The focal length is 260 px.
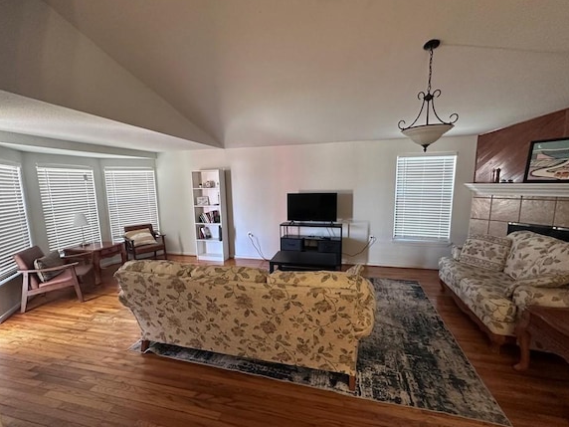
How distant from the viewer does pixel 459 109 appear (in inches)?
128

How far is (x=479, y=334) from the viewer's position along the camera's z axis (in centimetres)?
272

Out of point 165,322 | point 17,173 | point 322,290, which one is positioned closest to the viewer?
point 322,290

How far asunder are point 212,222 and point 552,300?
16.0 ft

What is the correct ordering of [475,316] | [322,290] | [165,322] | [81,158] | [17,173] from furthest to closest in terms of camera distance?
1. [81,158]
2. [17,173]
3. [475,316]
4. [165,322]
5. [322,290]

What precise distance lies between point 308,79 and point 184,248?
4500mm

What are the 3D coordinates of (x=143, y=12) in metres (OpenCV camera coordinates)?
(-1.07, -1.52, 1.98)

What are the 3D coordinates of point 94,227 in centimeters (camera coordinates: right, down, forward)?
(-369, 28, 492)

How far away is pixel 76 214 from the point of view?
415 cm

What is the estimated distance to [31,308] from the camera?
3386 millimetres

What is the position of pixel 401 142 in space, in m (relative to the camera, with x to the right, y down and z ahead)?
(1.98, -1.19, 4.50)

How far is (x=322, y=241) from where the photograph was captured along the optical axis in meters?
4.70

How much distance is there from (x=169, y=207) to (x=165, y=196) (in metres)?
0.26

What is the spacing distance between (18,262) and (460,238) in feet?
21.2

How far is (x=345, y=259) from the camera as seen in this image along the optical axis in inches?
196

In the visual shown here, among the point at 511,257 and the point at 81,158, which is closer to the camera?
the point at 511,257

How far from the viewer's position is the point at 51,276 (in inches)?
135

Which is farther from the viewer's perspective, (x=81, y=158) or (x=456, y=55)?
(x=81, y=158)

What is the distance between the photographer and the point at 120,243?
15.0 feet

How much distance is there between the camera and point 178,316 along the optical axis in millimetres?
2182

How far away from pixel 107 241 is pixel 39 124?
294cm

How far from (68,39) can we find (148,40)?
0.58 m

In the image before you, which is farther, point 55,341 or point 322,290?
point 55,341
